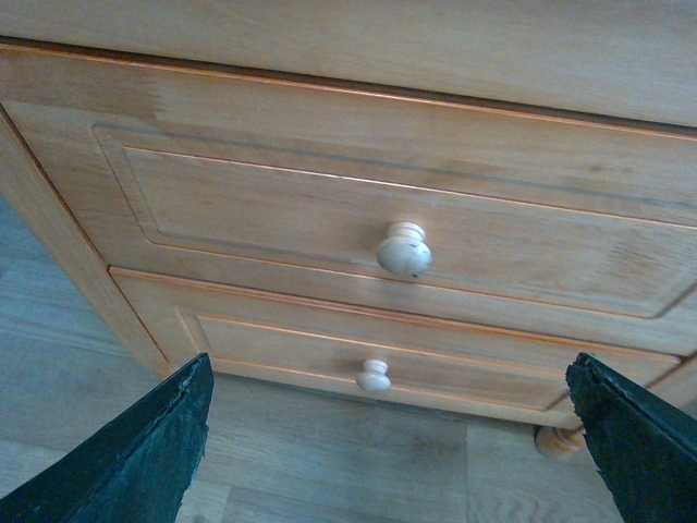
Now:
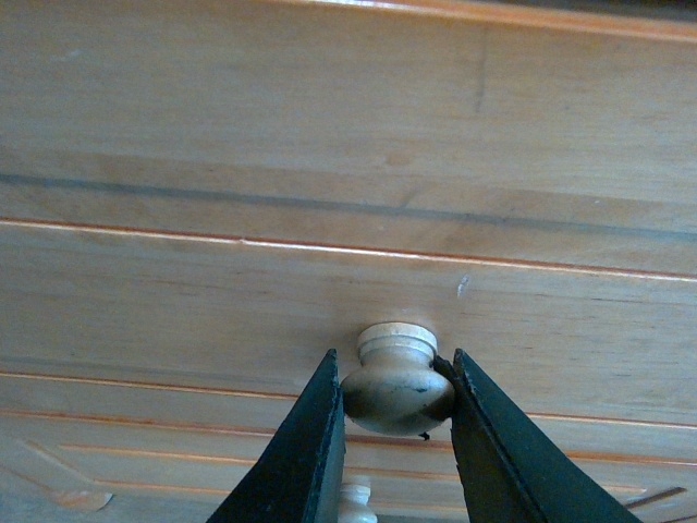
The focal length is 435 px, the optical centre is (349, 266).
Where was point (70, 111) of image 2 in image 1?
[293, 124]
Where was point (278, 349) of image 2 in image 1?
[347, 236]
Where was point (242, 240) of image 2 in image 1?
[341, 176]
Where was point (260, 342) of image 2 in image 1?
[339, 231]
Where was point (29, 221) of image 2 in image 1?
[259, 164]
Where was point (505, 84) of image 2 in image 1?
[439, 122]
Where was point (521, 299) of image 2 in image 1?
[458, 210]
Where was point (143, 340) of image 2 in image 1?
[282, 228]
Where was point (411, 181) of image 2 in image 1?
[409, 154]
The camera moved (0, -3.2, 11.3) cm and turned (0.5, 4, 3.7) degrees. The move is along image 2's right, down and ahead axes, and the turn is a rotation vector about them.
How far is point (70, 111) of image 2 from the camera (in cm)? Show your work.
Match in image 1: (293, 124)
Lens distortion: small
Corrected for the turn = (293, 124) rotated by (-0.5, -4, -3.7) degrees = (253, 131)
Parallax in x = 253 - 70 = 183 px
Pixels from centre = 253 - 349 = -96 px
Depth = (focal length · move right - pixels from centre · move ahead) / parallax = (435 · 0 - (-96) · 11.3) / 183 = (0 - (-1084.8)) / 183 = 1084.8 / 183 = 5.9 cm
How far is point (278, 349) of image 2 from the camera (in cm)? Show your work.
Match in image 1: (347, 236)
Lens distortion: small
Corrected for the turn = (347, 236) rotated by (-0.5, -4, -3.7) degrees = (315, 241)
Parallax in y = 241 - 349 = -108 px
Pixels from centre = 241 - 266 = -25 px
Depth = (focal length · move down - pixels from centre · move ahead) / parallax = (435 · (-3.2) - (-25) · 11.3) / (-108) = (-1392 - (-282.5)) / (-108) = -1109.5 / (-108) = 10.3 cm
